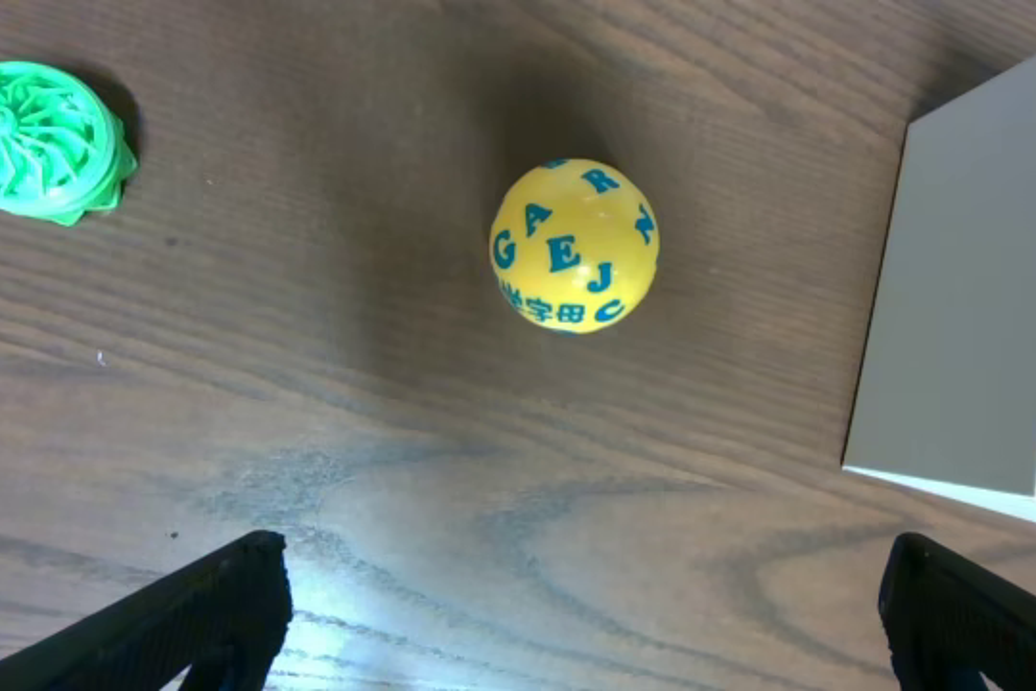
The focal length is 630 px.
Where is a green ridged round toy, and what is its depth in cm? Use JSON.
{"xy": [37, 142], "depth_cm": 20.8}
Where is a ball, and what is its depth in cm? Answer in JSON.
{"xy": [572, 244], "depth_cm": 21.3}
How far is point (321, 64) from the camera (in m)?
0.258
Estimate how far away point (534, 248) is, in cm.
21.6
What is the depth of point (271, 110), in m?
0.252
